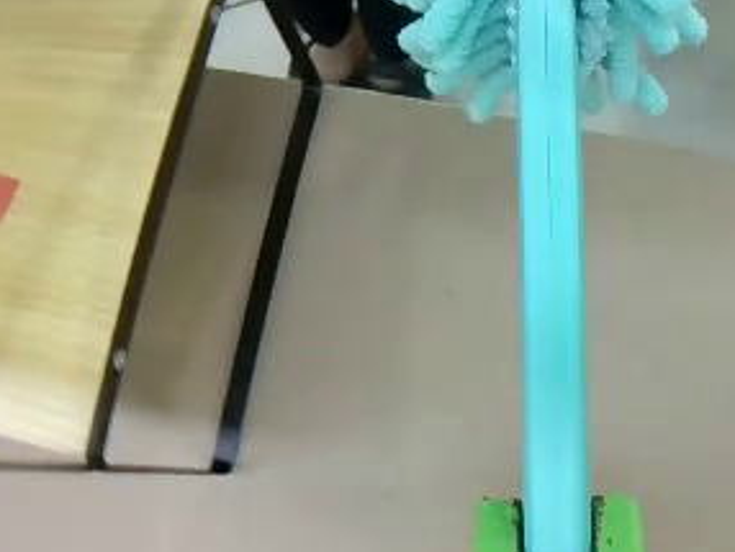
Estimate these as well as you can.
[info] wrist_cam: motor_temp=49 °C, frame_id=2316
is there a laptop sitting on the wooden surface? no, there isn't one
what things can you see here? a light wood table with a black frame, a teal duster, green gripper tips, a bit of something red and part of a person in the background.
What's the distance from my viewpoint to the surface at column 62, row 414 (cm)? 30 cm.
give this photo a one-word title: cleaning
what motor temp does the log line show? the log line shows a motor temp of 49 °c.
